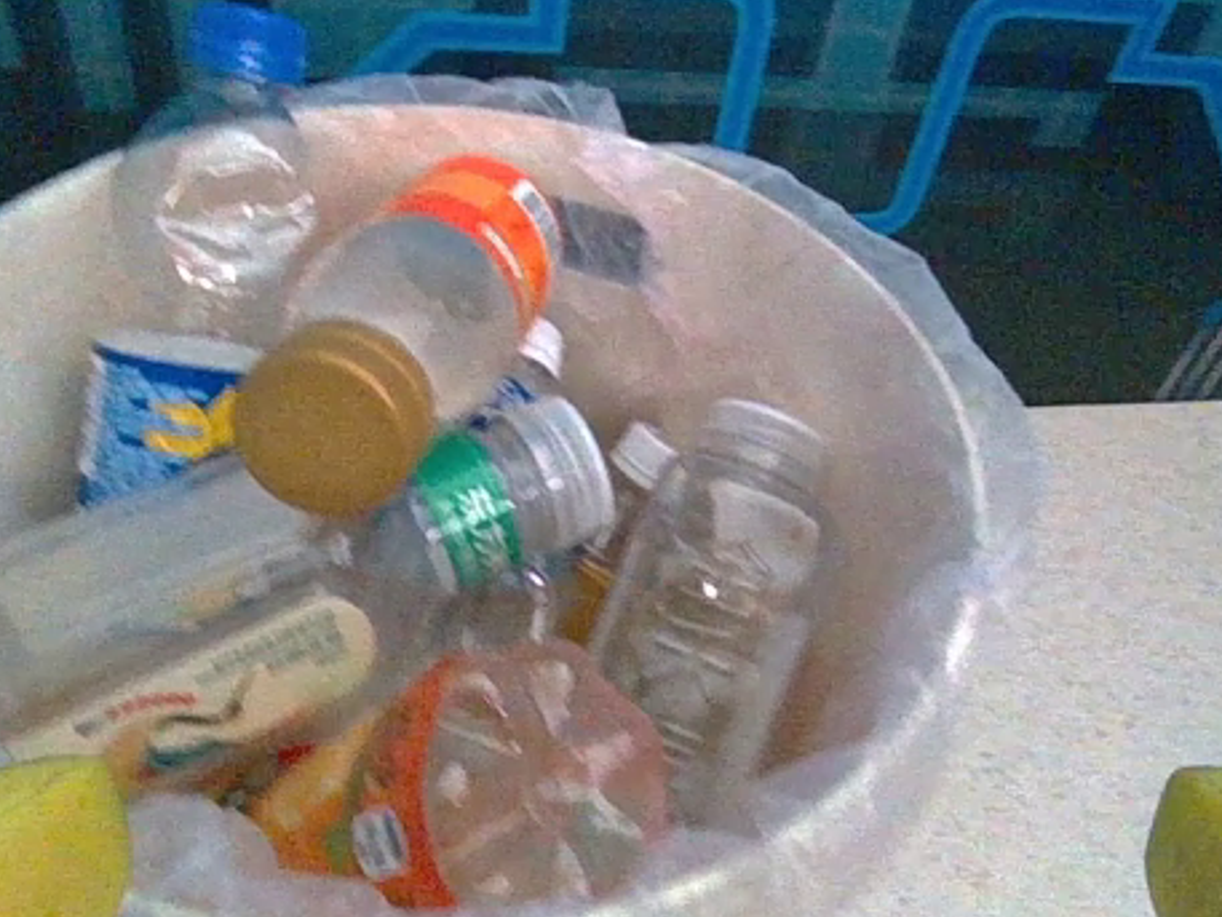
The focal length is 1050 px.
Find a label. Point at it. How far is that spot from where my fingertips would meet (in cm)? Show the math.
Where the fingertips would meet: at (634, 816), depth ≈ 9.3 cm
Label: at (463, 503), depth ≈ 26.0 cm
Ahead = object depth − fingertip depth = 26.0 − 9.3 = 16.7 cm
Right of the fingertips ≈ -4.0 cm
Down from the fingertips ≈ -1.7 cm
Distance = √(ahead² + right² + down²) = √(16.7² + (-4.0)² + (-1.7)²) = 17.3 cm
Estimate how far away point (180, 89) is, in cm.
47.3
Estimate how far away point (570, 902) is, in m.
0.17
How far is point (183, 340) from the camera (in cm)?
27.9
